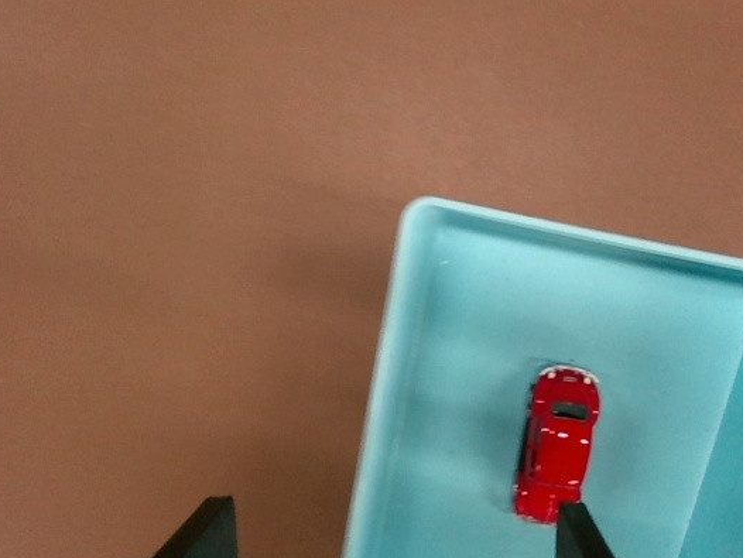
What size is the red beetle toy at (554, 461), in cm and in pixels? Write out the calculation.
True size ~ 10.7 cm
Edge pixels: (544, 523), (571, 366)
Apparent size = sqrt((571 - 544)**2 + (523 - 366)**2) = 159 px
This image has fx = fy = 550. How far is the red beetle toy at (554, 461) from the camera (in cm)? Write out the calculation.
Distance = focal length * true size / apparent size = 550 * 10.7 / 159 = 37.0 cm
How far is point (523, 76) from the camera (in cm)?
34.6
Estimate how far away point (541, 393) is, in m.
0.360
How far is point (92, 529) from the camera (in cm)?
42.4
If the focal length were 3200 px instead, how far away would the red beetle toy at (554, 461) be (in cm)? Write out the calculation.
Distance = focal length * true size / apparent size = 3200 * 10.7 / 159 = 215.3 cm
